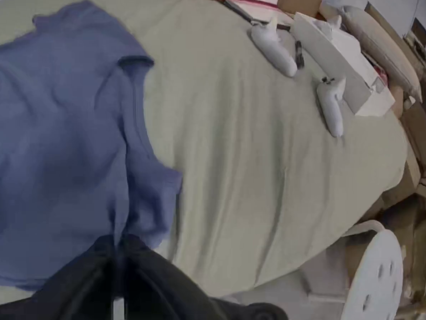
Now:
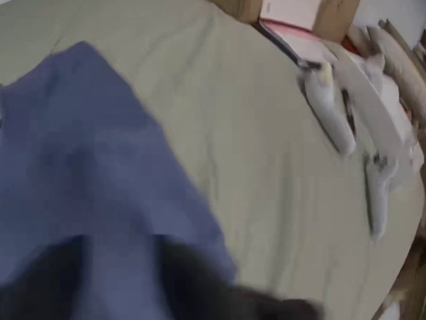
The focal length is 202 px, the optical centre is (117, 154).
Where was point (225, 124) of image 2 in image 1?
[176, 49]
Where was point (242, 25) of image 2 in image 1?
[208, 1]
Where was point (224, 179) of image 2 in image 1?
[172, 73]
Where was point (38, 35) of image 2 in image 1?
[49, 11]
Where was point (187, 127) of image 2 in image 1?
[149, 50]
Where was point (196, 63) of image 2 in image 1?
[162, 21]
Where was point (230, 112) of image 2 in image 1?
[181, 44]
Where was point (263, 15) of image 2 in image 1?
out of view
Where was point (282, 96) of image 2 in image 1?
[228, 38]
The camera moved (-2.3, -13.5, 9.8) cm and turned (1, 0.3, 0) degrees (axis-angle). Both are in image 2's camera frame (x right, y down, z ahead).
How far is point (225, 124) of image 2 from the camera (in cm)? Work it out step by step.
Same point in image 1: (176, 49)
Lens distortion: too large to triangulate
Depth by eye ≈ 20.2 cm
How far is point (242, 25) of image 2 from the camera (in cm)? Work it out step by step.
Same point in image 1: (208, 1)
Lens distortion: too large to triangulate
Depth by eye ≈ 31.9 cm
